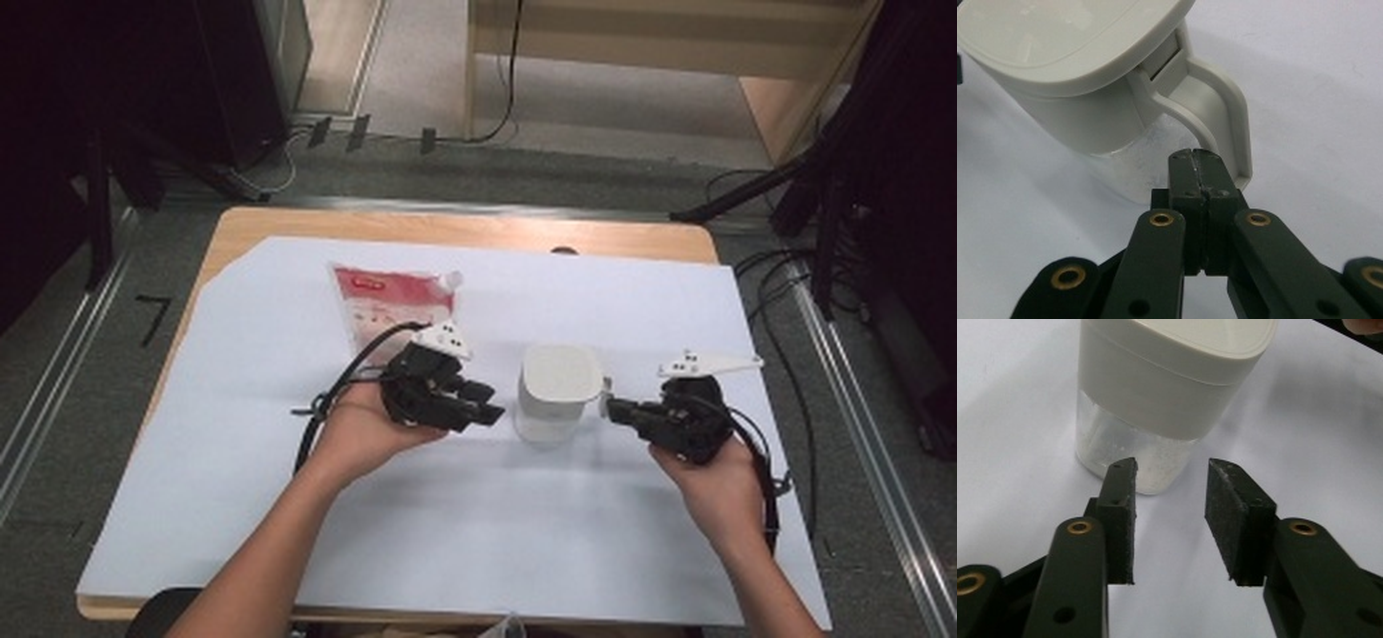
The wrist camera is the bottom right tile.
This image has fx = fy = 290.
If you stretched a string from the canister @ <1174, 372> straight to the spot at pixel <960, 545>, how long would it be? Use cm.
14.1 centimetres
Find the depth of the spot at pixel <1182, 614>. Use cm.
16.3 centimetres
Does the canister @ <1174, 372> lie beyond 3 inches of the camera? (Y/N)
Y
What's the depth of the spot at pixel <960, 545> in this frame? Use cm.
14.4 centimetres
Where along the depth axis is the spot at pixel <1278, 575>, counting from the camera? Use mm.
74 millimetres
